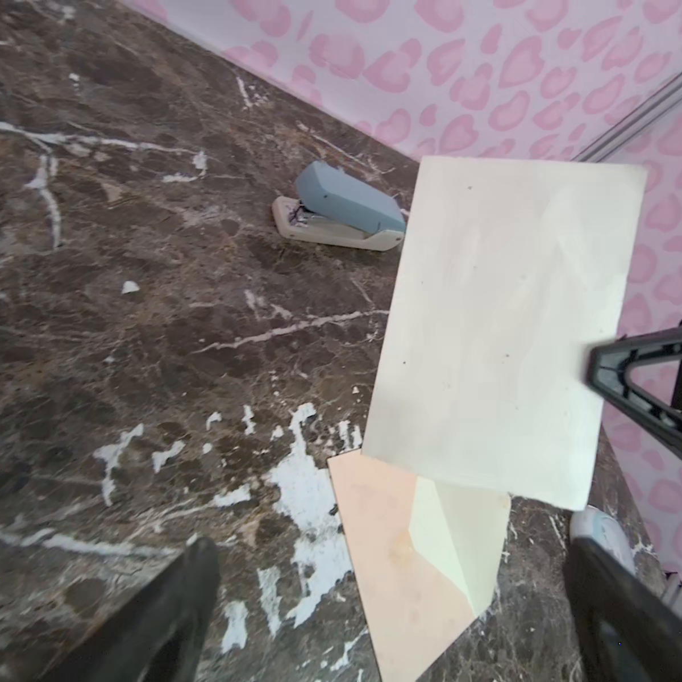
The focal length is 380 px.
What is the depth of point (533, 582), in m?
0.411
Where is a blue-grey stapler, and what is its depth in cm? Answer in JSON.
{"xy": [342, 214], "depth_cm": 37.4}
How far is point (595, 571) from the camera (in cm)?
8.1
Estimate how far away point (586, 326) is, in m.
0.156
